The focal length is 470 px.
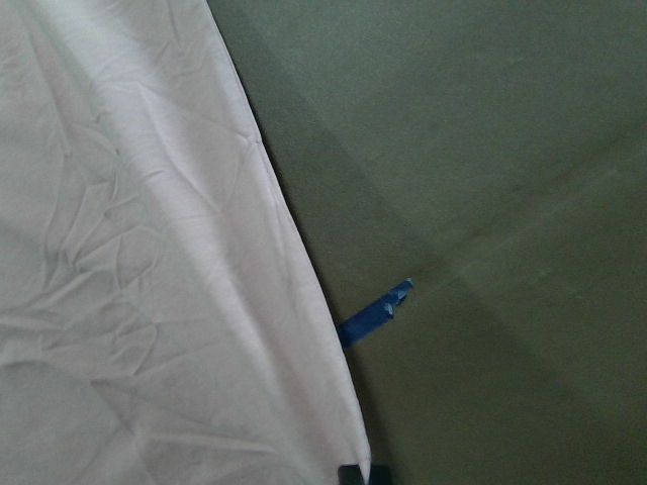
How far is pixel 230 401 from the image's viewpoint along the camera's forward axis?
0.21 m

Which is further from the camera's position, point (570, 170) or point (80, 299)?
point (80, 299)

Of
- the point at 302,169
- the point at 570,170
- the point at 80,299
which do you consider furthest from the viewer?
the point at 80,299

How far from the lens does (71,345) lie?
0.24 m

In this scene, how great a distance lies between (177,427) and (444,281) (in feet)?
0.45

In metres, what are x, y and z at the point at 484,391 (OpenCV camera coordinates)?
(0.065, 0.061, 0.189)

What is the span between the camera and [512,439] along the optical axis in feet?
0.61

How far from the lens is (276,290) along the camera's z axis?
8.08 inches

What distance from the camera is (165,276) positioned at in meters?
0.23

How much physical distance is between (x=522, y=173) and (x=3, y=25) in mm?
301

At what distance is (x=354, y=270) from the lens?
0.681 ft

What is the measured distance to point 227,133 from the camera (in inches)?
9.08

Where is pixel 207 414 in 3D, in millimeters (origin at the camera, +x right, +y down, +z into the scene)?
(-53, 78, 211)

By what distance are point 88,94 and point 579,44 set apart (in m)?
0.24

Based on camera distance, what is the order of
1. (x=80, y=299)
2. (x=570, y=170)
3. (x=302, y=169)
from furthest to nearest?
(x=80, y=299) → (x=302, y=169) → (x=570, y=170)

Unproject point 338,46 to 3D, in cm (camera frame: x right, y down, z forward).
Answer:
(0.6, -9.2, 22.2)

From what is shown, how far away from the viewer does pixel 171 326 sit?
0.738 feet

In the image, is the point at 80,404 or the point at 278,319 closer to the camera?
the point at 278,319

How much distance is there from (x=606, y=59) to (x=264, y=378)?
0.637 feet

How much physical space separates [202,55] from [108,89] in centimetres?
5.7

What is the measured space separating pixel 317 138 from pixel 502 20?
3.76 inches

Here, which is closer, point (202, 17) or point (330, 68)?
point (330, 68)

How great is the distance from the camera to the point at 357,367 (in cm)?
20.2
